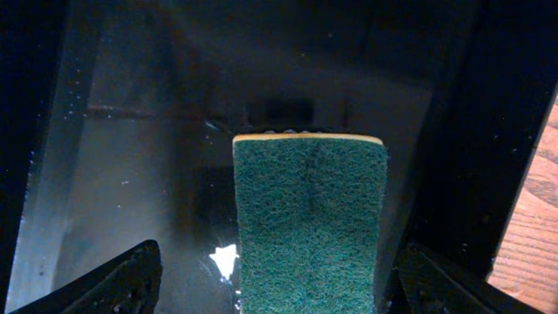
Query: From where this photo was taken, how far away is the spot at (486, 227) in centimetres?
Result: 9.6 cm.
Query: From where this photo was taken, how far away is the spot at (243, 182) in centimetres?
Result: 9.2 cm.
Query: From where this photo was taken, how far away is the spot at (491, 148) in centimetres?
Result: 10.1 cm.
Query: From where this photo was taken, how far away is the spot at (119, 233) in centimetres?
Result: 12.9 cm.
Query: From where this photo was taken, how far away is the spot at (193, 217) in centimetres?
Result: 13.0 cm.
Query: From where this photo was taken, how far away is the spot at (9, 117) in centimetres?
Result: 10.8 cm.
